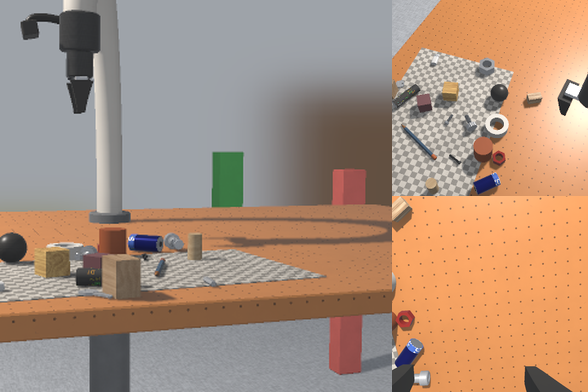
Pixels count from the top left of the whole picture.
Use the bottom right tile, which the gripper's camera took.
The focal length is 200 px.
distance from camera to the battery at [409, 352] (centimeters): 33
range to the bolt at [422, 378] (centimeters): 35
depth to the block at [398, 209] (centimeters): 30
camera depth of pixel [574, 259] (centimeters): 34
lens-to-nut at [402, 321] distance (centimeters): 34
